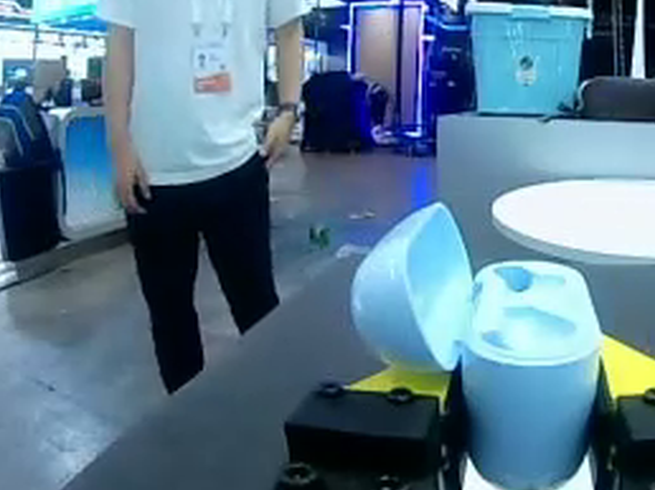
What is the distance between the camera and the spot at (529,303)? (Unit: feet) Approximately 0.3ft.
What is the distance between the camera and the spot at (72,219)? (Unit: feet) Approximately 9.4ft.
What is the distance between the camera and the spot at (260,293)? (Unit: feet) Approximately 4.3ft.
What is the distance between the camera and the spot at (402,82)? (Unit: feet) Approximately 17.5ft.
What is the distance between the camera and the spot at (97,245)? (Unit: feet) Approximately 9.9ft.
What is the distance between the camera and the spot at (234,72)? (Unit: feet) Approximately 3.7ft.
